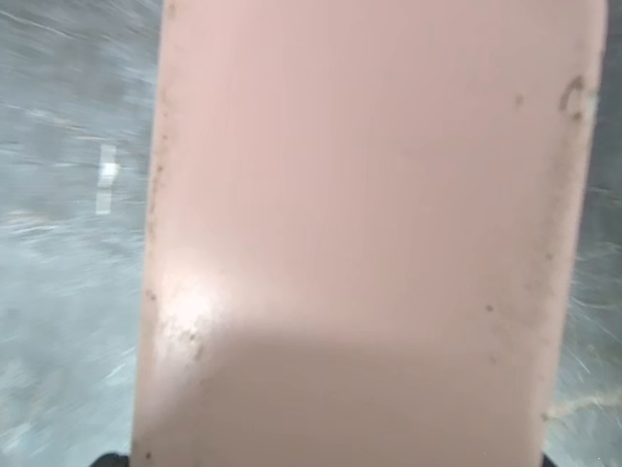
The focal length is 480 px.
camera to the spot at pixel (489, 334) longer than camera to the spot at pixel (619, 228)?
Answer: No
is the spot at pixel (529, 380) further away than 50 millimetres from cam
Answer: Yes
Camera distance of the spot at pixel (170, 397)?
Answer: 82 millimetres
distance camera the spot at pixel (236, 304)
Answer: 79 millimetres
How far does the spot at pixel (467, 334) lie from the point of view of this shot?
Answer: 75 millimetres
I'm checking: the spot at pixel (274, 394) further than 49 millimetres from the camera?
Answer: Yes
